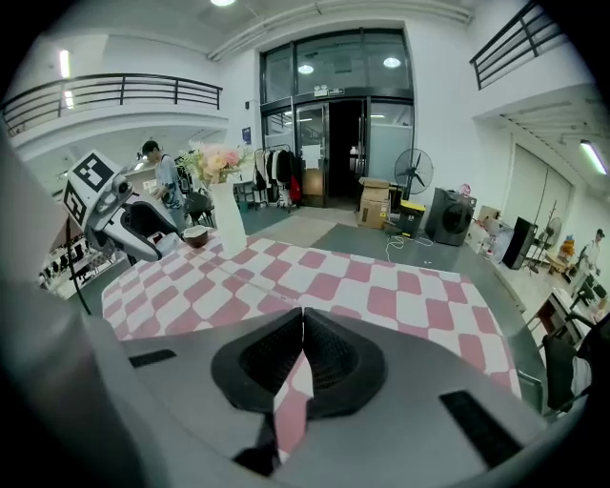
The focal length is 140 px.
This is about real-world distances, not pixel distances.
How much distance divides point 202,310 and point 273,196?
12.530 feet

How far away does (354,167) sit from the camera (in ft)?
10.121

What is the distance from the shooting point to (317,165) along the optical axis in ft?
10.233

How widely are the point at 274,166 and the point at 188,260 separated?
294.3cm

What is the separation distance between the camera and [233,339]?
0.054 metres

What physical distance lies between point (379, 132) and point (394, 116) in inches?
17.86

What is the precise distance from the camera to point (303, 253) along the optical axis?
46.8 cm

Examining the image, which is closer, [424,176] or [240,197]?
[424,176]

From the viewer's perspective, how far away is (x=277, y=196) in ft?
12.051

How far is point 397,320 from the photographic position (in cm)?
23.2

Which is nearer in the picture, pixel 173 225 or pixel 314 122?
pixel 173 225

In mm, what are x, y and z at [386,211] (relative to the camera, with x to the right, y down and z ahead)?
(1365, -475, 2245)

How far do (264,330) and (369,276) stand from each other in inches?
13.53

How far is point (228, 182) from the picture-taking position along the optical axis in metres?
0.399

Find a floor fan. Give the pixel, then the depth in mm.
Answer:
(413, 182), 2149 mm

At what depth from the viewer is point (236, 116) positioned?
2.872m

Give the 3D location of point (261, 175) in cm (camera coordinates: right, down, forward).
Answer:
(-110.8, -158.3, 336.3)

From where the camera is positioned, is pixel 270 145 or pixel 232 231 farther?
pixel 270 145
